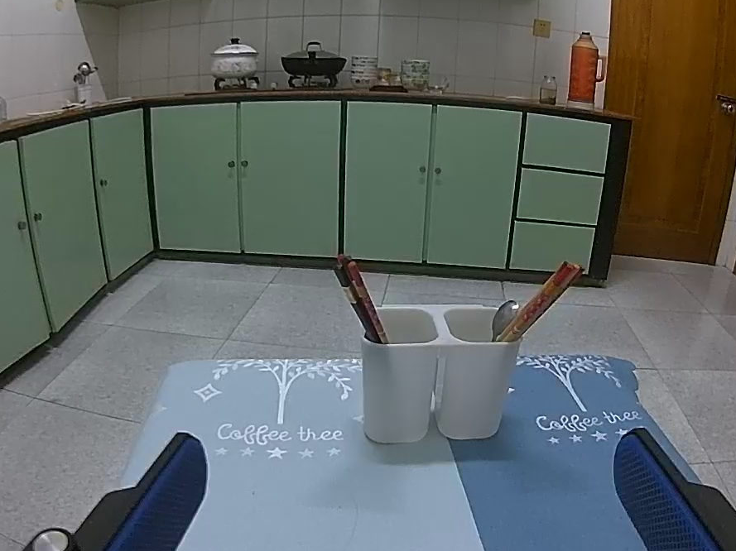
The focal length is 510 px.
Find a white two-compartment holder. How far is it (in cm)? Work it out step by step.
Pixel: (440, 358)
Endpoints: (363, 375), (512, 371)
Size in pixels = sqrt((512 - 363)^2 + (375 - 371)^2) = 149 px
Real size ≈ 14.2 cm
Depth = focal length * real size / size in pixels = 510 * 14.2 / 149 = 48.6 cm
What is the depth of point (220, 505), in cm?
39.9
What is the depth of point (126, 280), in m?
2.023
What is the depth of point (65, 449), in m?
1.054
